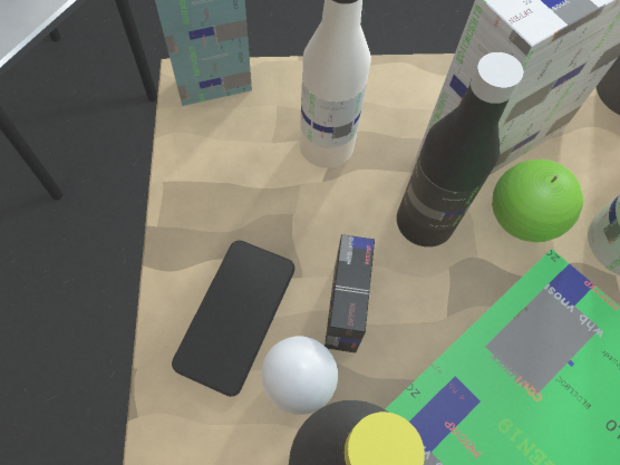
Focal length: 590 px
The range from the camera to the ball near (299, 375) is 47.8 centimeters.
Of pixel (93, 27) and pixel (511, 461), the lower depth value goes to pixel (511, 461).
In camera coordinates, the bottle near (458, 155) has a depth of 46.6 centimeters.
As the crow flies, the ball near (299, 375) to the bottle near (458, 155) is 21.5 centimeters.
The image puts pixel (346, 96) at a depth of 53.1 centimeters.
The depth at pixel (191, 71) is 62.1 centimeters.
